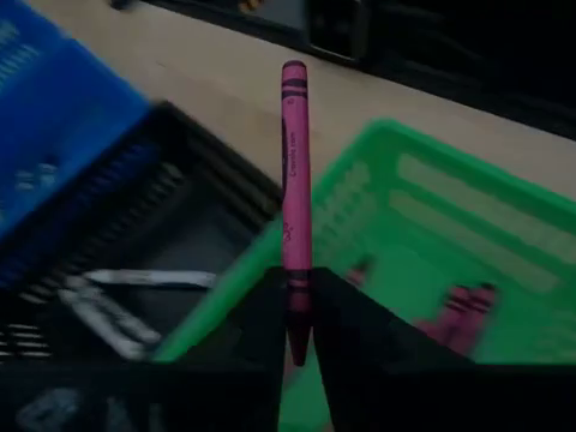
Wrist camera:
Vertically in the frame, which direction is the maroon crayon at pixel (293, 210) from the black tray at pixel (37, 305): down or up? Up
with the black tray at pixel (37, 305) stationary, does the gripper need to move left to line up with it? Yep
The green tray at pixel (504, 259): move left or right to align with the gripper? Left
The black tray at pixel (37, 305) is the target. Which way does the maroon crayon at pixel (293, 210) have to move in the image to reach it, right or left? Left
